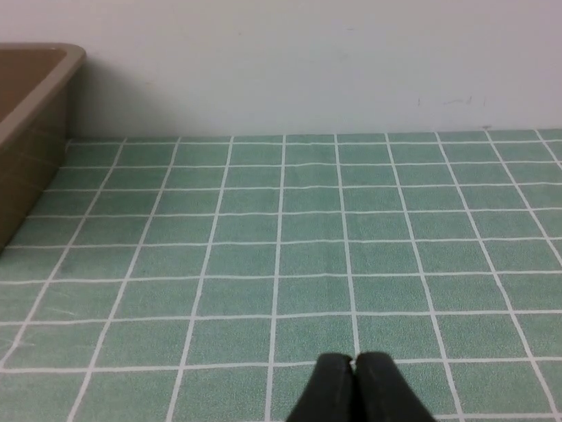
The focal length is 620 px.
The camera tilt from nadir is 58 deg.
